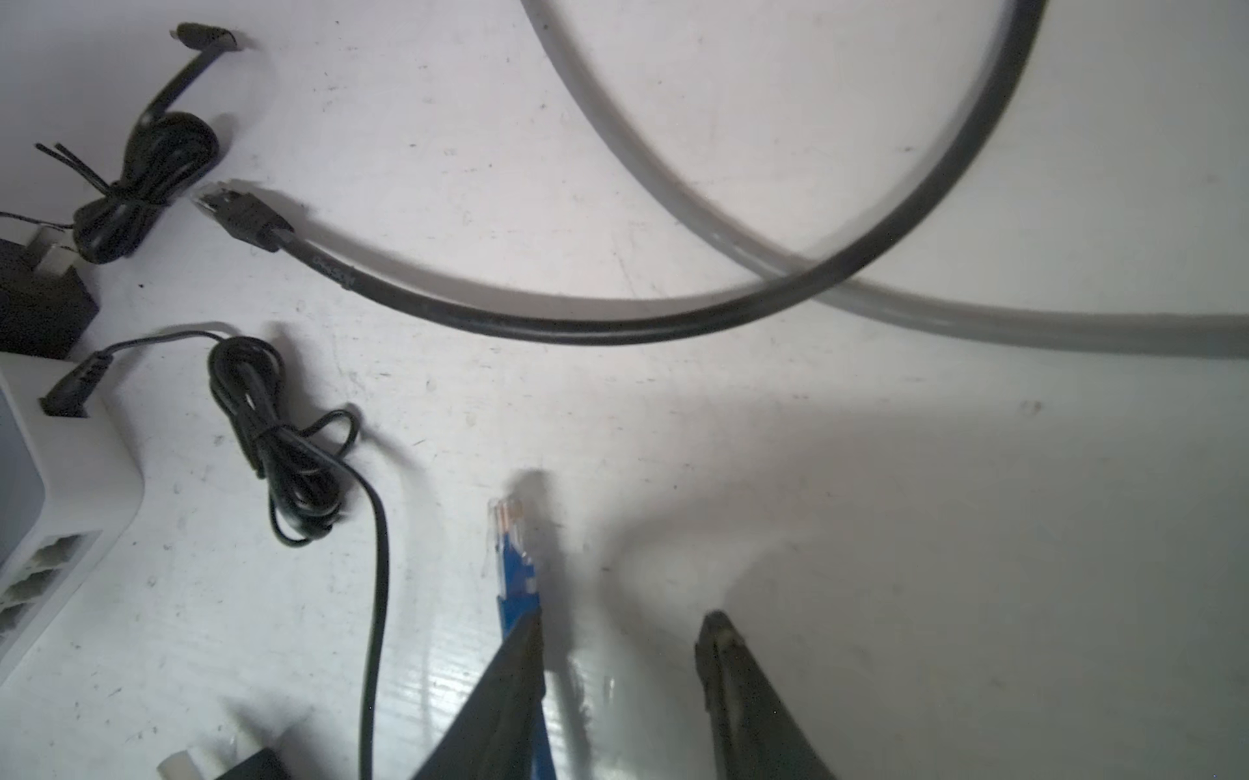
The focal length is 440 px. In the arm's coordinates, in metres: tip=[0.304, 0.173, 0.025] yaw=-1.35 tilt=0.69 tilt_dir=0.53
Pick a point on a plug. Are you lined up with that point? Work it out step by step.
Plug: at (241, 212)
Spot straight below the gripper: (632, 611)
Gap right in the picture: about -0.128 m
Gap up in the picture: about 0.111 m
Picture right, in the arm's axes = (cos(yaw), sin(yaw)) = (cos(-1.35), sin(-1.35)) = (0.219, -0.976)
Picture up, in the arm's axes = (-sin(yaw), cos(yaw)) = (0.976, 0.219)
Move = gap right * picture right + gap up * picture up = -0.128 * (0.219, -0.976) + 0.111 * (0.976, 0.219) = (0.080, 0.149) m
Goal = tip + move = (0.304, 0.173) + (0.080, 0.149) = (0.384, 0.322) m
Distance to move = sqrt(0.080^2 + 0.149^2) = 0.169 m
Lined up (within 0.02 m)? 0.169 >= 0.02, so no
